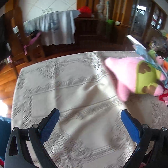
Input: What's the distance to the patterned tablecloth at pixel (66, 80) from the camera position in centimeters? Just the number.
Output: 31.4
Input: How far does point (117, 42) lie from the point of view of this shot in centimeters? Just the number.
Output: 162.2
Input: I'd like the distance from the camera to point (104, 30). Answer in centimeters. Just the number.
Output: 162.7
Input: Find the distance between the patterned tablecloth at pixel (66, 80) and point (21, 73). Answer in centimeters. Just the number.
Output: 29.0
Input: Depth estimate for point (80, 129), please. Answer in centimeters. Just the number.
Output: 20.4
